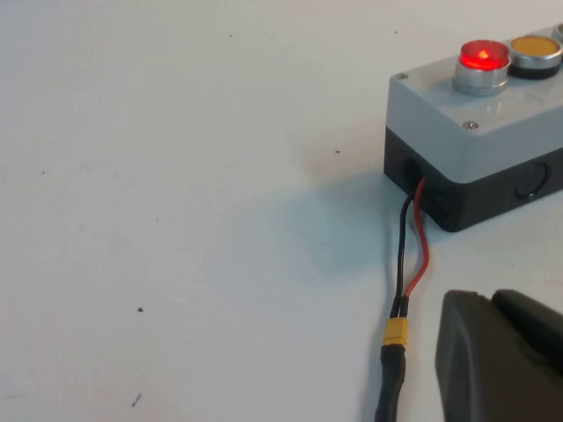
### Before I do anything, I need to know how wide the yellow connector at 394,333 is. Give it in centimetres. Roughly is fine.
I'd estimate 1 centimetre.

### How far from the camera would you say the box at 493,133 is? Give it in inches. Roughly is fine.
10 inches or so.

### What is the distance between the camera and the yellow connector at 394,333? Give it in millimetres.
It's roughly 244 millimetres from the lens.

